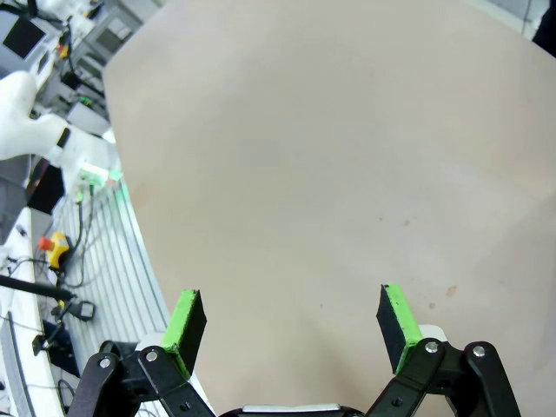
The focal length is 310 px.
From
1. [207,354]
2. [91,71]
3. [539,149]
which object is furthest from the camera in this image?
[91,71]

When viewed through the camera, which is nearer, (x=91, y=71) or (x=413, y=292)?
(x=413, y=292)

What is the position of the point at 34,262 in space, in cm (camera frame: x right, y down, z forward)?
(-73.7, 13.9, 75.6)

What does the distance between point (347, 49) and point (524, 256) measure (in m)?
0.343

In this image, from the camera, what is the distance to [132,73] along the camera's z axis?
26.34 inches

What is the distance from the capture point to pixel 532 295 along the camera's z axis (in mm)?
215

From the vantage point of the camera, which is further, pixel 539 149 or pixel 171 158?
pixel 171 158

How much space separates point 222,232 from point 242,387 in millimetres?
188

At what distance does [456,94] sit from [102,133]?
8.149 ft

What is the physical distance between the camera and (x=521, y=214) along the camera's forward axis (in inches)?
9.46

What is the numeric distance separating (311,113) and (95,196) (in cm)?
69.6

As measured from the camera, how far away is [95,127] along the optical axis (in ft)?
6.870

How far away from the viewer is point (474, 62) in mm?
302

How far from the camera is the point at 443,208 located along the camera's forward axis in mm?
280

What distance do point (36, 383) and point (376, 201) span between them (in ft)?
3.005

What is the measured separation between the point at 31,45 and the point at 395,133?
326.9cm

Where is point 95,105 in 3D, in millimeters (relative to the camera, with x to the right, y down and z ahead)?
(-1395, -860, 2065)

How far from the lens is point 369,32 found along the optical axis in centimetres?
38.5

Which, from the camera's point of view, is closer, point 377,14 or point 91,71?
point 377,14

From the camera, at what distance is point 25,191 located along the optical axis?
1.814 metres

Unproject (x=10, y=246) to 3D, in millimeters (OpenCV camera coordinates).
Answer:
(-930, 102, 823)

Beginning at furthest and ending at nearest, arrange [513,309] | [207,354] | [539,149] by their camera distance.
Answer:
[207,354] > [539,149] > [513,309]

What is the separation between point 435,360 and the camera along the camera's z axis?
0.083 metres
